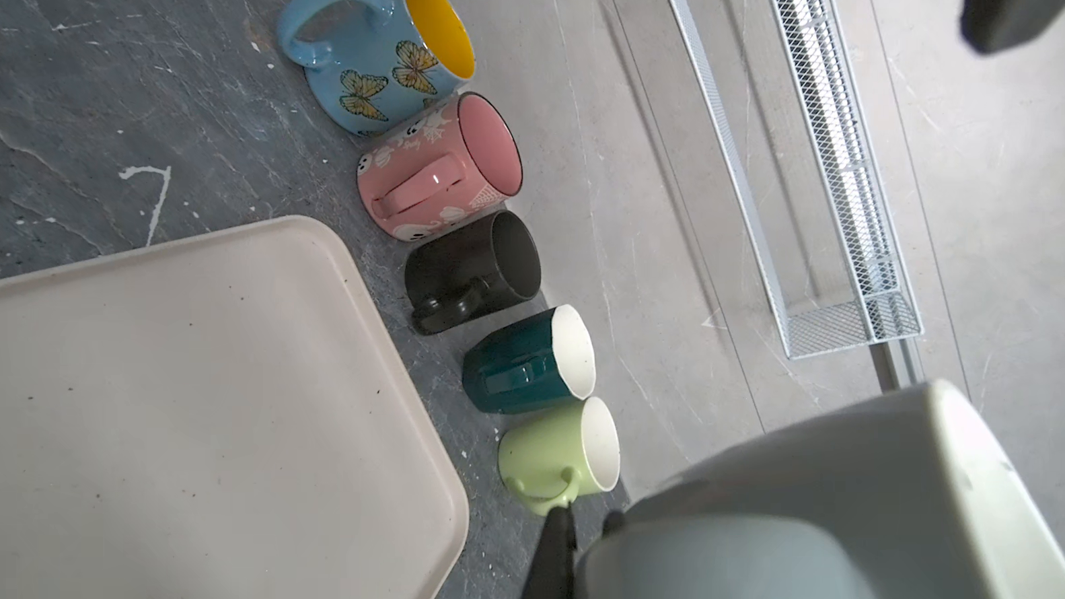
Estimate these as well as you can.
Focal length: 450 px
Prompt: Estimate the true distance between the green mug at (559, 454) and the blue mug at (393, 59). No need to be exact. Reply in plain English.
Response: The distance from the green mug at (559, 454) to the blue mug at (393, 59) is 0.34 m.

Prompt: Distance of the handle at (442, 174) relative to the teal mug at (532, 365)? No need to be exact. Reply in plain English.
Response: distance from the teal mug at (532, 365) to the handle at (442, 174) is roughly 0.16 m

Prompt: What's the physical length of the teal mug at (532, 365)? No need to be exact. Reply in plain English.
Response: The estimate for the length of the teal mug at (532, 365) is 0.13 m.

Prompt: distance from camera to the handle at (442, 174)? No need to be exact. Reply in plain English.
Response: The handle at (442, 174) has a depth from the camera of 0.32 m.

